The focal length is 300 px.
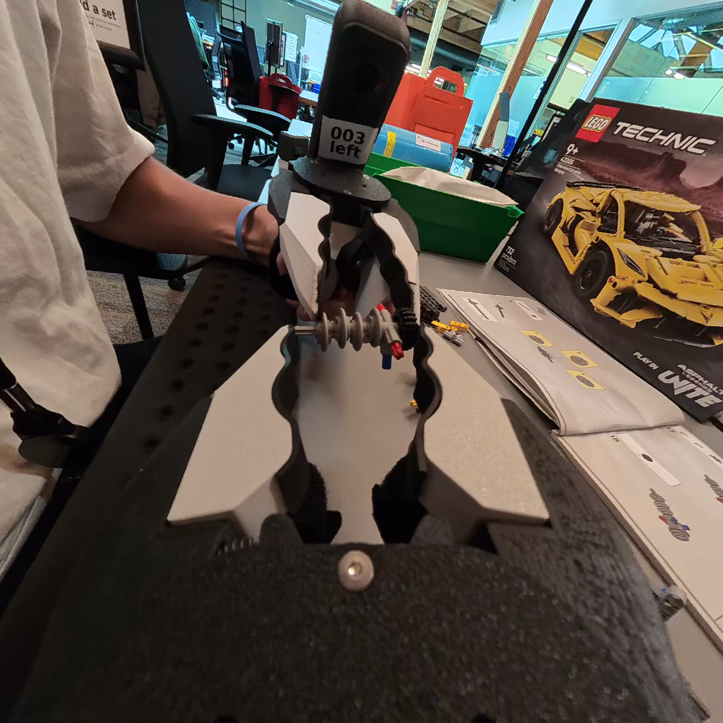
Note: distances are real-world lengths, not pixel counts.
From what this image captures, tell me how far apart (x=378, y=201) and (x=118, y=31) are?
0.665m

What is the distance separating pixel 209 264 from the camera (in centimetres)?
30.7

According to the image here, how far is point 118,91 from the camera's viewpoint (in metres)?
2.300

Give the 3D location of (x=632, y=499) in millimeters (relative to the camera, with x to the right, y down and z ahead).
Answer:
(216, 110, 241)

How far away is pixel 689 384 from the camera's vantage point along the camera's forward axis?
14.32 inches

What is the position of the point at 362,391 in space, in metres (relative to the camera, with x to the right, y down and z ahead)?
(0.001, 0.026, 0.263)

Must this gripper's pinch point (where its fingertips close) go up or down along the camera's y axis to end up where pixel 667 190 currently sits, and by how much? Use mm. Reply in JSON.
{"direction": "up", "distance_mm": 193}

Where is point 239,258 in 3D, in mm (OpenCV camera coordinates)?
(-129, -109, 320)

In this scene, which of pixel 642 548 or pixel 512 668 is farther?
pixel 642 548

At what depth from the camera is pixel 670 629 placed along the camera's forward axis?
180 millimetres

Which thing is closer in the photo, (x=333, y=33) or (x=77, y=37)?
(x=333, y=33)

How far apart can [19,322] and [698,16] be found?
6476 millimetres

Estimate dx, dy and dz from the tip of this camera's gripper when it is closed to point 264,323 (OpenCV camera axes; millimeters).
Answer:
(-83, -18, 111)

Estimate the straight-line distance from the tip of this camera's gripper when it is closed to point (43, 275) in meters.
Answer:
0.183

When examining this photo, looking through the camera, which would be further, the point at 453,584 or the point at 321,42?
the point at 321,42

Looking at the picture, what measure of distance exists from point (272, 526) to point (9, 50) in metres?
0.251

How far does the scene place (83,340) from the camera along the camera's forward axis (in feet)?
0.671

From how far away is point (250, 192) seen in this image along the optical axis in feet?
3.909

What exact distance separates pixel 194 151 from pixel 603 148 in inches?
48.21

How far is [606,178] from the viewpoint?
424 mm

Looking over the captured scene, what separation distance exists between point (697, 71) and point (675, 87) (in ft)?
1.035

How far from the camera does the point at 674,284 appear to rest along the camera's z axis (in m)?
0.369

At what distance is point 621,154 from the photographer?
0.407 meters

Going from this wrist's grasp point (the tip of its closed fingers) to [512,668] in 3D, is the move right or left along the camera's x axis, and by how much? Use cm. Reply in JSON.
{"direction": "right", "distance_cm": 2.1}

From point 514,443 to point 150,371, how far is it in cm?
21.6

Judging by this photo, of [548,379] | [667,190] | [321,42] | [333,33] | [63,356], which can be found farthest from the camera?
[321,42]

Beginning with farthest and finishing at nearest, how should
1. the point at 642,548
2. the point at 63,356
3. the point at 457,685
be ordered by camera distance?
1. the point at 642,548
2. the point at 63,356
3. the point at 457,685
